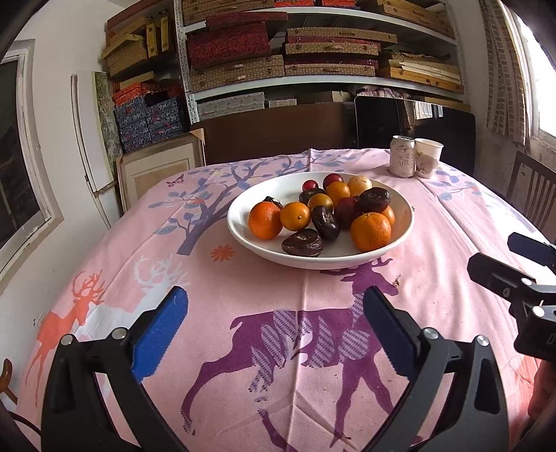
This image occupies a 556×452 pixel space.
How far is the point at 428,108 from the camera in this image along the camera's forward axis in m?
0.93

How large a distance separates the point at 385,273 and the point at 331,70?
1.19 metres

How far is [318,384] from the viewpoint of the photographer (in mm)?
127

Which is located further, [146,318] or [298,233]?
[298,233]

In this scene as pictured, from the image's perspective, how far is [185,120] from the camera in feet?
3.74

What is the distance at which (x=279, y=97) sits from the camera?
114.6cm

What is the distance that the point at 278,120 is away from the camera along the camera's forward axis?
1.09 m

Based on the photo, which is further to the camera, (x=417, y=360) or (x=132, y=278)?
(x=132, y=278)

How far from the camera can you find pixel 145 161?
1107mm

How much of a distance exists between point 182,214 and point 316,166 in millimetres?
331

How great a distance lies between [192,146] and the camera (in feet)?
3.58

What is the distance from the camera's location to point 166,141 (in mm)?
1088

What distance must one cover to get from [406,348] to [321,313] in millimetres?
126

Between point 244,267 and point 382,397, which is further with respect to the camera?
point 244,267

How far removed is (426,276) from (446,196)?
246 mm

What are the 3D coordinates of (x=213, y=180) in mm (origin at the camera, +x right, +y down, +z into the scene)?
(-160, -114, 514)

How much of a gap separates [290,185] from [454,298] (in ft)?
1.04

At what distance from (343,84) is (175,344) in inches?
57.26

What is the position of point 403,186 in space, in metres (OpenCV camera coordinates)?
(0.260, -0.082, 0.388)

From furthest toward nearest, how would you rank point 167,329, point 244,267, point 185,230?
point 185,230 → point 244,267 → point 167,329

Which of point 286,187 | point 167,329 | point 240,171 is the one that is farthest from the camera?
point 240,171

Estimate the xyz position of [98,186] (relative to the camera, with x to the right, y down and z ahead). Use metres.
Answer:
(-1.136, -0.254, 1.004)

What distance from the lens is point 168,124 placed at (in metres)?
1.14
